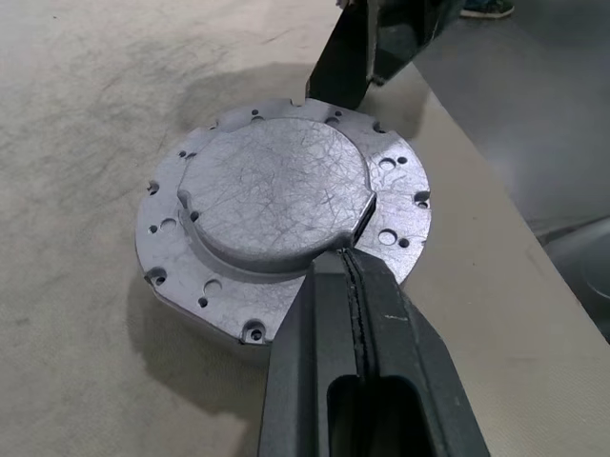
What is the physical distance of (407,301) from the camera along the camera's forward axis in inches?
2.86

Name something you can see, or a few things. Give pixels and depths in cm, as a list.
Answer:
- lid [274, 195]: 11.1 cm

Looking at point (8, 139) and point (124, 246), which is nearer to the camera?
point (124, 246)

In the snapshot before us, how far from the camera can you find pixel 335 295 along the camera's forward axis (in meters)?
0.071

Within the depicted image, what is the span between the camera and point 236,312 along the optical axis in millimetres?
99

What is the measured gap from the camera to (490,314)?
4.85 inches

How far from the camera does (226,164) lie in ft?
0.391

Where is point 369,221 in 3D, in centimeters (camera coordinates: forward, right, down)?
(11.0, 1.9, -0.3)

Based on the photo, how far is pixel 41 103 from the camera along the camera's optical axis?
206 mm

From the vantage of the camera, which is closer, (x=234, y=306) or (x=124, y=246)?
(x=234, y=306)

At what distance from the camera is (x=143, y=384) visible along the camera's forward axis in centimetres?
11.8

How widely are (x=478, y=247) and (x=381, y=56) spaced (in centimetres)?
7.6

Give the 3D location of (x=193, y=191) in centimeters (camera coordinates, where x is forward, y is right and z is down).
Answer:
(11.4, -3.4, -1.2)

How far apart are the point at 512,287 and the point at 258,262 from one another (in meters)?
0.088

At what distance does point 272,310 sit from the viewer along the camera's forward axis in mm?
99

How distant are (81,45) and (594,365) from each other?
1.008ft

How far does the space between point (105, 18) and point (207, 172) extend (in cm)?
21.8

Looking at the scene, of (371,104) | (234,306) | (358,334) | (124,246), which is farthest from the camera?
(371,104)
